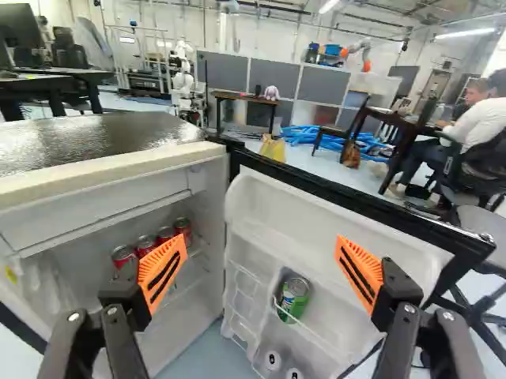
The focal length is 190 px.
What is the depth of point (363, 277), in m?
0.133
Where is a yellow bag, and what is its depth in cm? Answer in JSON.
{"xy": [273, 148], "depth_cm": 227.8}
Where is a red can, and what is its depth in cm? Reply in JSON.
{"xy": [123, 253], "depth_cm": 50.5}
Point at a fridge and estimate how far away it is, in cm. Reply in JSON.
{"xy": [267, 220], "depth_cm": 44.8}
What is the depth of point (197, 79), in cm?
287.7
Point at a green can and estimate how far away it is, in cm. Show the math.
Location: (296, 287)
Opposite edges: (280, 298), (307, 302)
Size in pixels = √((307 − 280)² + (302 − 298)²) = 27 px
Actual size ≈ 6.1 cm
Depth = focal length × actual size ÷ size in pixels = 190 × 6.1 ÷ 27 = 42.9 cm
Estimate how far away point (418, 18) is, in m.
5.355
